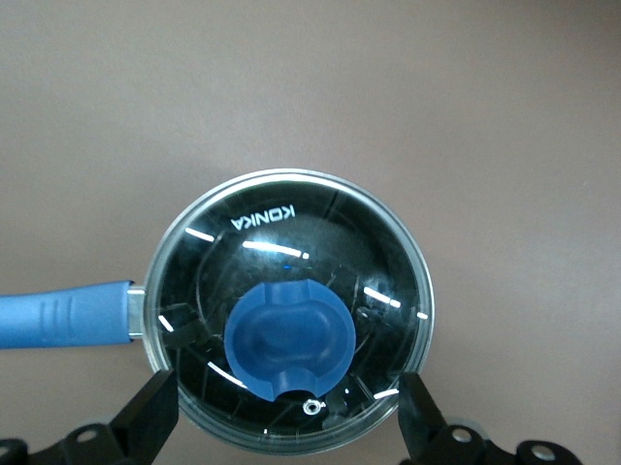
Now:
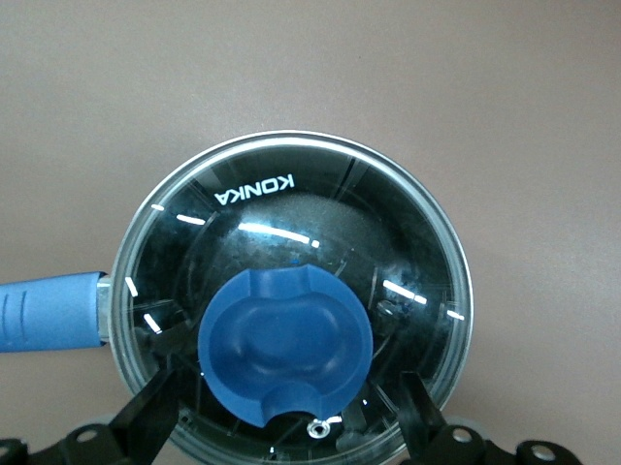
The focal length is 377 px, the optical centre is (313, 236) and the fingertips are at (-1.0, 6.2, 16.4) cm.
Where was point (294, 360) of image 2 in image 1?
[296, 351]
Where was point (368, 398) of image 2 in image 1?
[349, 388]
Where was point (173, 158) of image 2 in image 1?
[183, 180]
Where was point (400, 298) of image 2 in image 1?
[376, 304]
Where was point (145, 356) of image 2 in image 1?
[164, 348]
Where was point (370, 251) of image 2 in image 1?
[354, 265]
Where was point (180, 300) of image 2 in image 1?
[194, 303]
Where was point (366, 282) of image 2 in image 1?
[350, 291]
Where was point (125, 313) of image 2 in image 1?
[154, 314]
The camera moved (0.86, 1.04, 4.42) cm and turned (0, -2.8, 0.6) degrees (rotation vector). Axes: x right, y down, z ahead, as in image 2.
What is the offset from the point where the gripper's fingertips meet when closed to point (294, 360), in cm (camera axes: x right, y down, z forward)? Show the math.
Match in image 1: (296, 351)
Lens distortion: small
With the camera's turn undone = (296, 351) rotated by (0, 2.8, -0.6) degrees = (316, 351)
Disparity in x = 316 - 294 = 22 px
Pixels from centre = 316 - 313 = 3 px
Depth = (focal length × move right - pixels from centre × move ahead) / disparity = (377 × 0.86 - 3 × 4.42) / 22 = (324.22 - 13.26) / 22 = 310.96 / 22 = 14.1 cm
Right of the camera = (x - centre x) × depth / focal length = (294 - 313) × 14.1 / 377 = -0.7 cm
Down from the camera = (y - centre y) × depth / focal length = (360 - 236) × 14.1 / 377 = 4.6 cm
From the fingertips = (right, down, depth) - fingertips = (-0.7, 4.6, 14.1) - (-1.0, 6.2, 16.4) = (0.3, -1.6, -2.3) cm
Between the fingers? maybe
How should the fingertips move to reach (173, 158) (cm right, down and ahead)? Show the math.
Match in image 1: (183, 180)
Lens distortion: small
With the camera's turn undone = (183, 180) rotated by (0, 2.8, -0.6) degrees = (203, 182)
Disparity in x = 203 - 173 = 30 px
Pixels from centre = 203 - 313 = -110 px
Depth = (focal length × move right - pixels from centre × move ahead) / disparity = (377 × 0.86 - (-110) × 4.42) / 30 = (324.22 - (-486.2)) / 30 = 810.42 / 30 = 27.0 cm
Right of the camera = (x - centre x) × depth / focal length = (173 - 313) × 27.0 / 377 = -10.0 cm
Down from the camera = (y - centre y) × depth / focal length = (158 - 236) × 27.0 / 377 = -5.6 cm
From the fingertips = (right, down, depth) - fingertips = (-10.0, -5.6, 27.0) - (-1.0, 6.2, 16.4) = (-9.0, -11.8, 10.6) cm
Between the fingers? no
